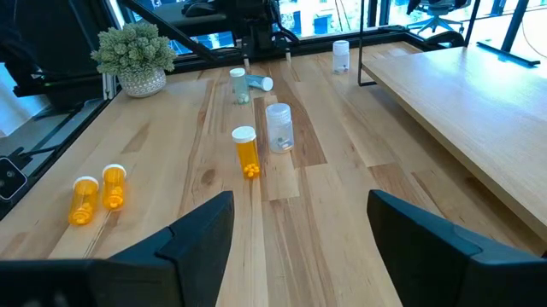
Splitting the image with a vertical line between the white cap at (244,135) and the orange bottle at (86,183), is the orange bottle at (86,183) in the right or left part?
left

If this photo were rotated 90 degrees clockwise, would the white cap at (244,135) be below or above the orange bottle at (86,183)?
below

